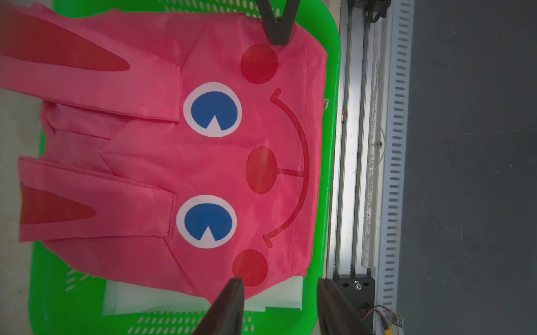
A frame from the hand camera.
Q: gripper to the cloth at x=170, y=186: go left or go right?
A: Left
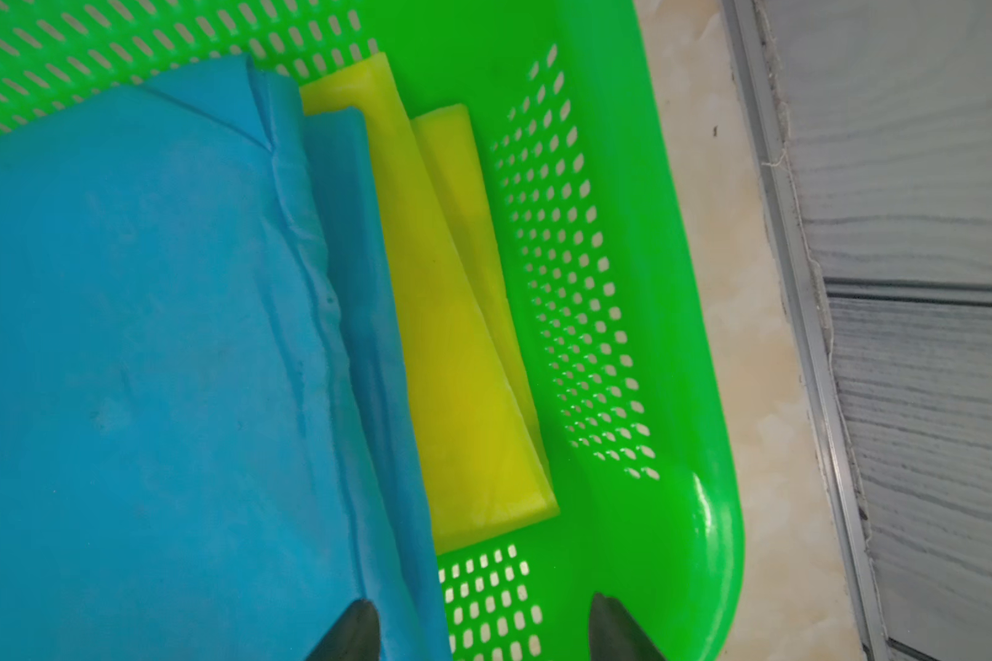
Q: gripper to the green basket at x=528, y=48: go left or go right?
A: Right
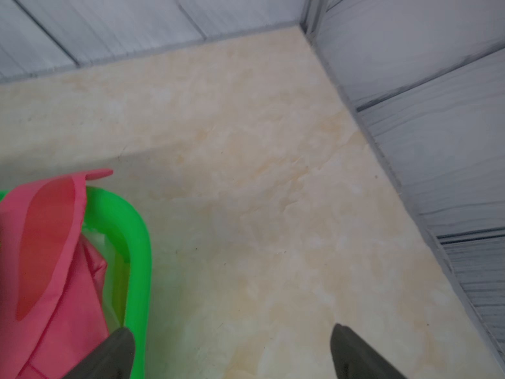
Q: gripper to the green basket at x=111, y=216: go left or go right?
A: Left
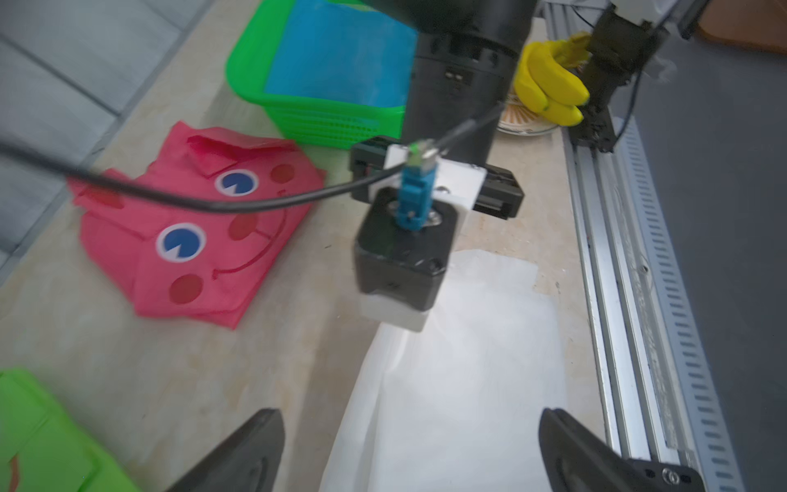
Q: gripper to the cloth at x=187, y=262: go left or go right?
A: Left
